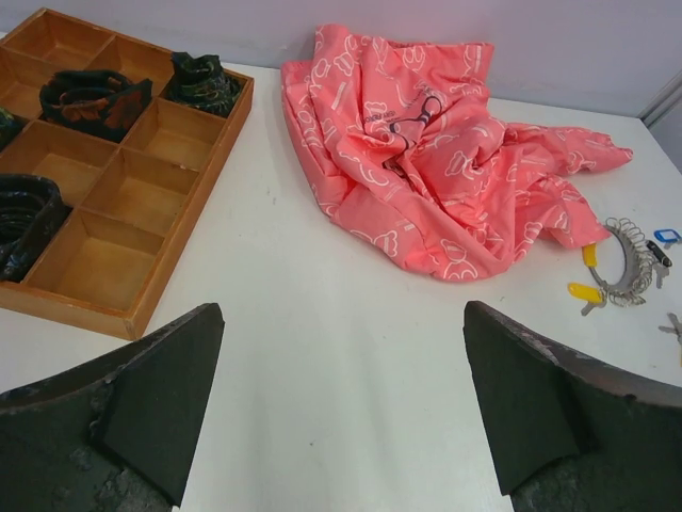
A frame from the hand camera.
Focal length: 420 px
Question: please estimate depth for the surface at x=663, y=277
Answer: 600 millimeters.

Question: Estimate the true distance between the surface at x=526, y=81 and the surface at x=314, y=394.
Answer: 681 millimeters.

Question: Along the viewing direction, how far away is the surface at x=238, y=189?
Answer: 484 millimeters.

